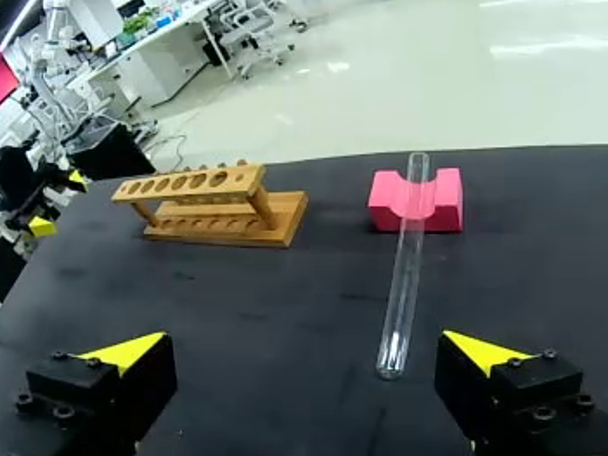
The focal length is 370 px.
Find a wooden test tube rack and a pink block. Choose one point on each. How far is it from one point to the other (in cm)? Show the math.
Wooden test tube rack: pixel (196, 214), depth ≈ 44.8 cm
Pink block: pixel (435, 203), depth ≈ 29.3 cm
Difference across the image ≈ 25.0 cm
Depth difference = 44.8 - 29.3 = 15.5 cm
Distance = √(difference across the image² + depth difference²) = √(25.0² + 15.5²) = 29.4 cm
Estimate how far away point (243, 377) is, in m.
0.284
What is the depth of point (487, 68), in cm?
188.4
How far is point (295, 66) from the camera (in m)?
2.843
